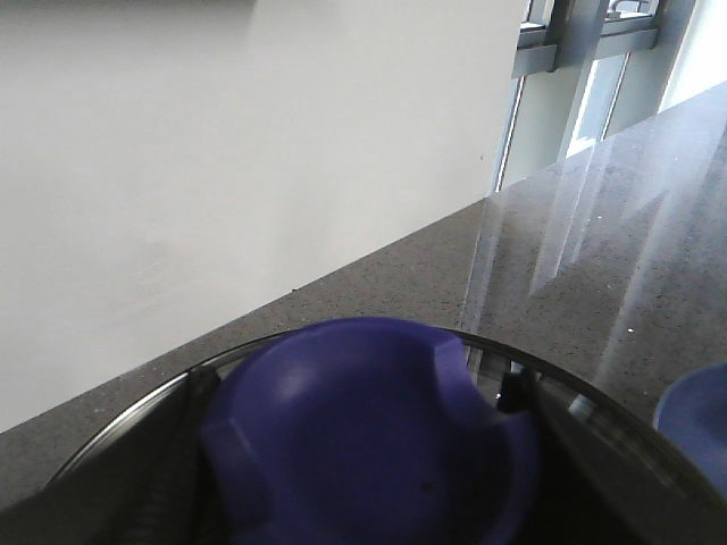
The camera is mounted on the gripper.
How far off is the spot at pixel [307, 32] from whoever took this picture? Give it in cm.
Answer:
41.7cm
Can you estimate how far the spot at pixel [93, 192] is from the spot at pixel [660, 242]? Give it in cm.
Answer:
61.9cm
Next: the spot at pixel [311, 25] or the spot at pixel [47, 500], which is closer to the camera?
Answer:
The spot at pixel [47, 500]
